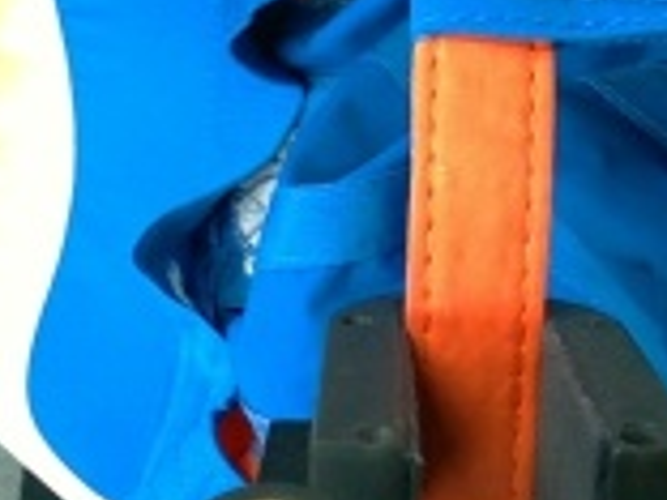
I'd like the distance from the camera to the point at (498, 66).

9.5 cm

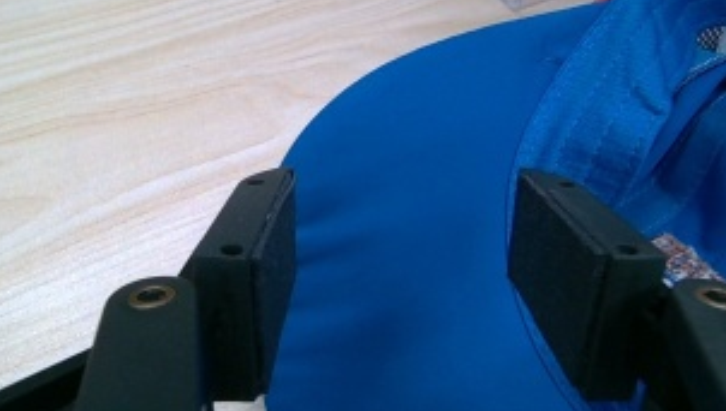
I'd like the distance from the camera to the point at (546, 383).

13.1 cm

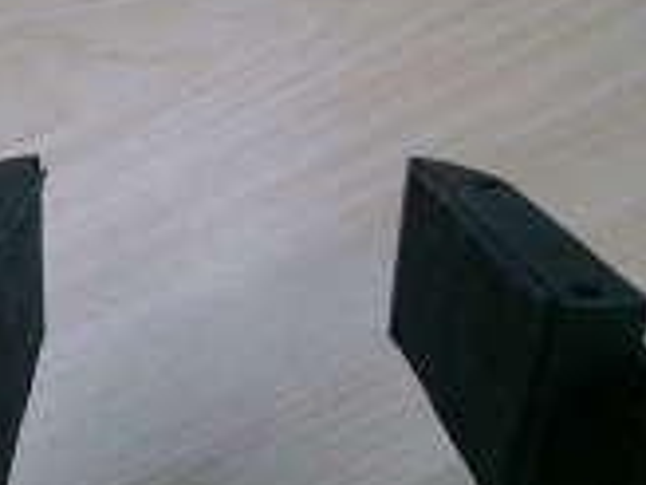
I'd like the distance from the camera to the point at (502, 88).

18.7 cm

